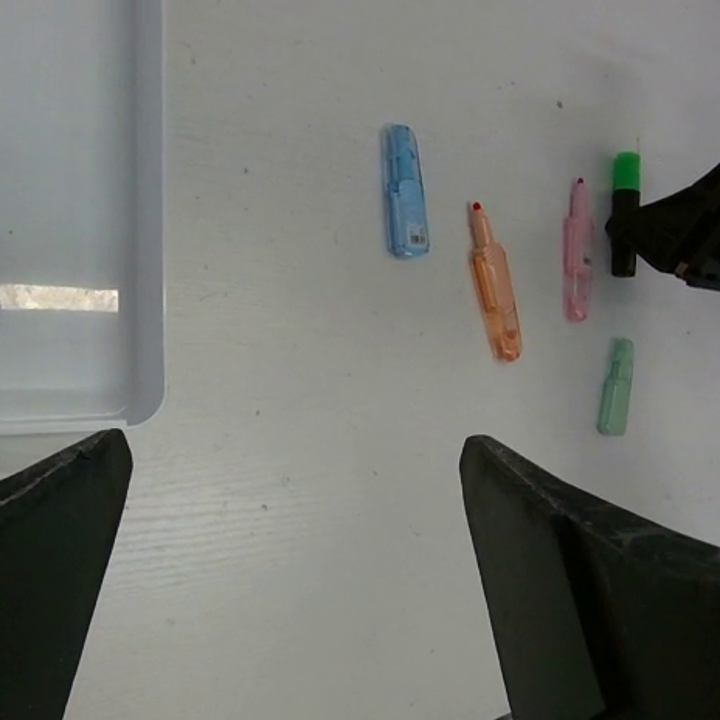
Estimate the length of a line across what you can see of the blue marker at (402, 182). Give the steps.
Actual span ≈ 8.6 cm
Opposite edges: (398, 124), (409, 257)
Span in pixels = √((409 - 398)² + (257 - 124)²) = 133 px
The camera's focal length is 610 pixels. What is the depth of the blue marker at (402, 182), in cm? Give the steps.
Depth = focal length × actual span / span in pixels = 610 × 8.6 / 133 = 39.4 cm
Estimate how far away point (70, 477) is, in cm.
11.8
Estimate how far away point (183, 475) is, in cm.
33.0
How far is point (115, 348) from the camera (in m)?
0.309
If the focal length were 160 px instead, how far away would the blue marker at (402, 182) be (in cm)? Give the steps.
Depth = focal length × actual span / span in pixels = 160 × 8.6 / 133 = 10.3 cm
